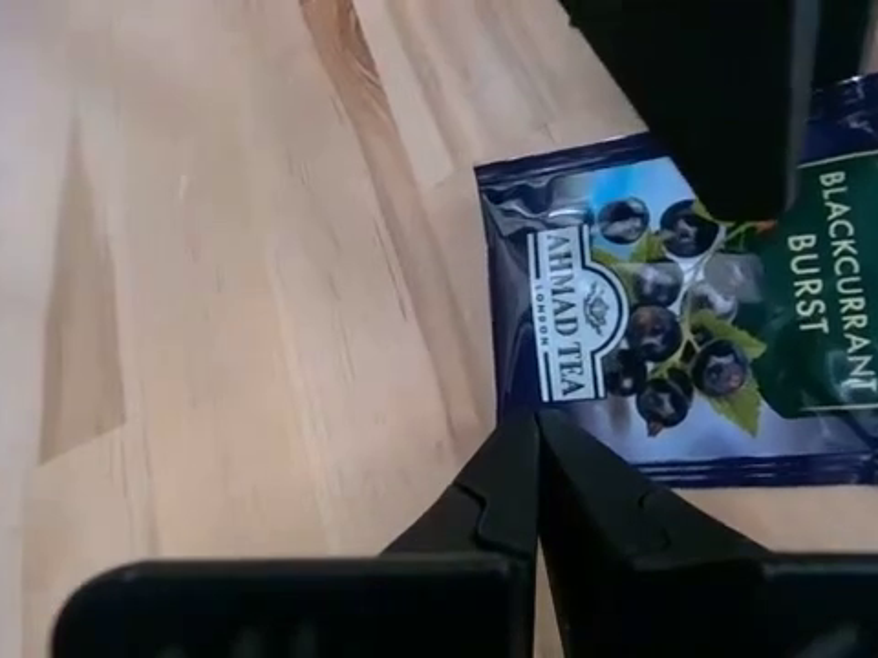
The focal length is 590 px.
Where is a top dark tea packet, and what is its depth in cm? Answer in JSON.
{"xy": [741, 348], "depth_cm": 10.0}
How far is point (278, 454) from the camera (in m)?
0.133
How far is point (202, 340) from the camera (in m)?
0.150
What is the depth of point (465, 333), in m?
0.125
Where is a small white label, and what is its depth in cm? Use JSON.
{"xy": [578, 293], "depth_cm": 11.3}
